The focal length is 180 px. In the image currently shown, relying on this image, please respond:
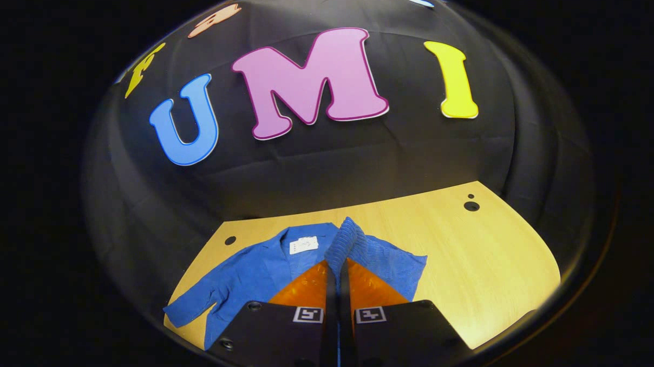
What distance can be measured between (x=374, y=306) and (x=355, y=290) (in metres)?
0.020

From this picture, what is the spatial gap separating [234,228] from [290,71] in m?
0.639

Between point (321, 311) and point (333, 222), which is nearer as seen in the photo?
point (321, 311)

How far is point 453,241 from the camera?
0.309m

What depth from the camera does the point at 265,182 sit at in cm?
53.2

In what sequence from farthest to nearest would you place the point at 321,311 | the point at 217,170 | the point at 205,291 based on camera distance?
the point at 217,170, the point at 205,291, the point at 321,311

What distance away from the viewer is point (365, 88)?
1.143 feet

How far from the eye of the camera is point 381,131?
16.35 inches

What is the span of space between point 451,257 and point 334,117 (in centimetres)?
46.1

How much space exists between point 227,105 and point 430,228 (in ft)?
2.169

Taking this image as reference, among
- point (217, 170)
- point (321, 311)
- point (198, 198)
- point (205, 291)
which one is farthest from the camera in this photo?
point (198, 198)

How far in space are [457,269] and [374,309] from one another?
0.331 metres

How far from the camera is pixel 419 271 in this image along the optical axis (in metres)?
0.271

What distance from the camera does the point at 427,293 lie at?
0.220 m

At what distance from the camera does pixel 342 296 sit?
81 millimetres

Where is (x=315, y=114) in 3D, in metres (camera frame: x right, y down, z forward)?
(-0.029, -0.193, 0.394)

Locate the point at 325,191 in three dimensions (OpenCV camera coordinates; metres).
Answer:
(-0.006, 0.029, 0.547)

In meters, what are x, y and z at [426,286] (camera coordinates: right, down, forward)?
(0.192, 0.221, 0.235)

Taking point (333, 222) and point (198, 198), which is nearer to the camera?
point (333, 222)

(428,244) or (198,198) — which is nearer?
(428,244)

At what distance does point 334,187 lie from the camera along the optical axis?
1.759ft

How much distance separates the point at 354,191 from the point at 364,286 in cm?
45.8

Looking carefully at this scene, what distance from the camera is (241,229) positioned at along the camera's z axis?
586 mm
